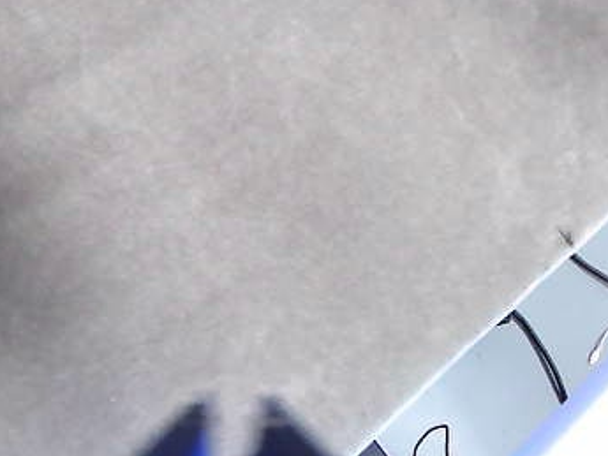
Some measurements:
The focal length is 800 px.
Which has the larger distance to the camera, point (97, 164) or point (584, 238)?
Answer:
Point (584, 238).
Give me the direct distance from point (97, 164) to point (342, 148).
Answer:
103mm.
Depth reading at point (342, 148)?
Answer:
337mm.
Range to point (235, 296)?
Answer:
300mm.
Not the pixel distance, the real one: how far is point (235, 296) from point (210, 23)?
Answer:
114mm.
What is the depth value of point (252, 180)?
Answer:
316mm.
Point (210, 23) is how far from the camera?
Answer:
328mm.
